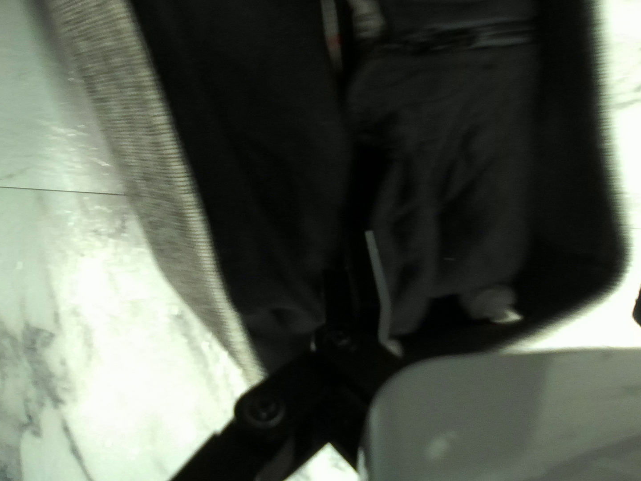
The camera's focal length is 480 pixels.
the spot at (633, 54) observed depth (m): 0.364
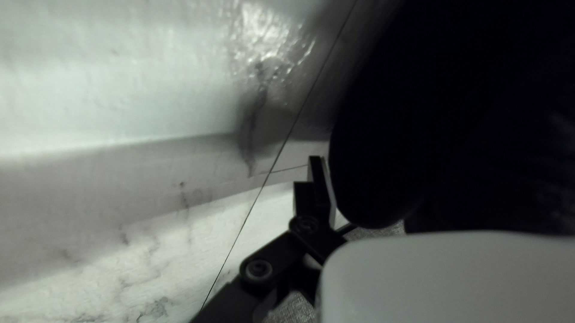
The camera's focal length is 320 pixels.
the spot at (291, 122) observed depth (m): 0.145
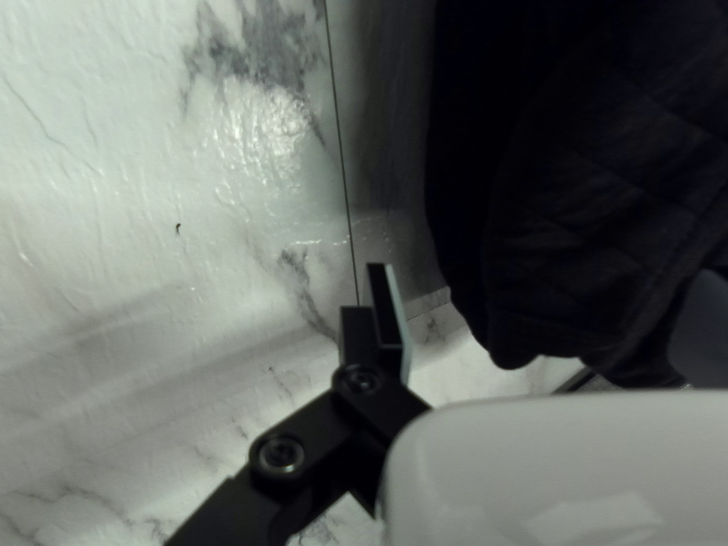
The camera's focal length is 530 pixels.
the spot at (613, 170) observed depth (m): 0.161
